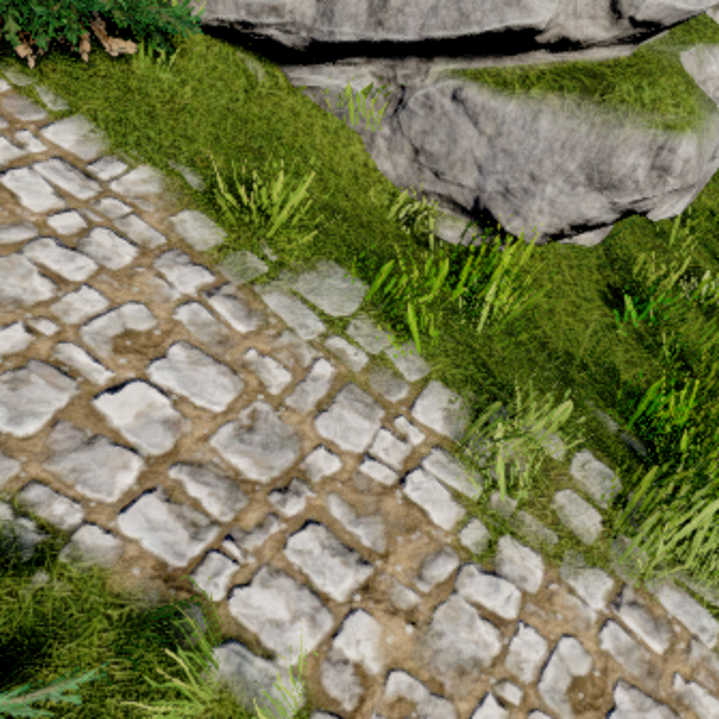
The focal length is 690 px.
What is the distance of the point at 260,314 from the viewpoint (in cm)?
400

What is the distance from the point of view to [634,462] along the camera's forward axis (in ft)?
13.9

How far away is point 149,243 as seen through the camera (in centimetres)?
409

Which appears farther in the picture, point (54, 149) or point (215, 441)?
point (54, 149)

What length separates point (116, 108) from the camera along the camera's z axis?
187 inches

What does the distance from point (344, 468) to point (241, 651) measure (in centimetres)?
100

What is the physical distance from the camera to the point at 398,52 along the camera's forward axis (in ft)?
16.7

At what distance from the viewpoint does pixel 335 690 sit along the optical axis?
112 inches

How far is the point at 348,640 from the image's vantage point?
117 inches

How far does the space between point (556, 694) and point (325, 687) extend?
3.59 feet

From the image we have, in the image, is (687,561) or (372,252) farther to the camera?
(372,252)

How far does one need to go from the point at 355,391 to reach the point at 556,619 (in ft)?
5.21

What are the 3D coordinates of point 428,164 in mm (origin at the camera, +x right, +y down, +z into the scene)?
(558, -1531, 5360)

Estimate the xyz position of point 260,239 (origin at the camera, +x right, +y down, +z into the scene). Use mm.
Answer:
(-586, -746, 4385)

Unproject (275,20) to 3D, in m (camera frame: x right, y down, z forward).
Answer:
(-0.55, -2.36, 4.92)

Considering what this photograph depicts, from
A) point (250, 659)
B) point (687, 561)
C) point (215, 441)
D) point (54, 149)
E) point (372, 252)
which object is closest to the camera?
point (250, 659)

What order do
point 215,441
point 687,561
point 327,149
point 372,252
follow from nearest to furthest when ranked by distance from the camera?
point 215,441, point 687,561, point 372,252, point 327,149

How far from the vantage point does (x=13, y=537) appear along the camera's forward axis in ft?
9.51

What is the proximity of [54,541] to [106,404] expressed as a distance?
0.69 metres

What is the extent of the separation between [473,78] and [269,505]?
3.41 meters

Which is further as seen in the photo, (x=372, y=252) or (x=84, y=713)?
(x=372, y=252)

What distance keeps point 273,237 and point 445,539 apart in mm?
2164

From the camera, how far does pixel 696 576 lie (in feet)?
12.2
